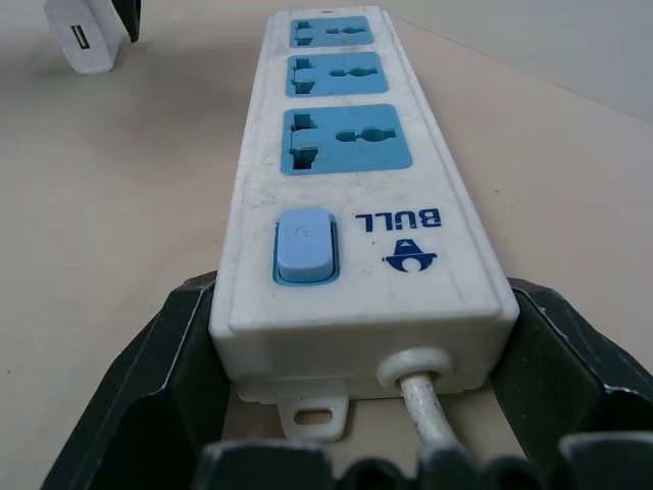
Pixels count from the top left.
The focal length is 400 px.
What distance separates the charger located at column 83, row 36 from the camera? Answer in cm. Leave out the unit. 22.5
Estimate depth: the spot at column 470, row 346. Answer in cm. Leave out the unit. 7.4
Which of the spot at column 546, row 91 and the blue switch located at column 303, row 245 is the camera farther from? spot at column 546, row 91
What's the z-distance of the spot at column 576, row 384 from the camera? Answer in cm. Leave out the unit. 6.0
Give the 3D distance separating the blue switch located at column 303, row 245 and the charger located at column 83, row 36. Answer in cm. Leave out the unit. 23.1
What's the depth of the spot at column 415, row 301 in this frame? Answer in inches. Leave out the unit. 2.8
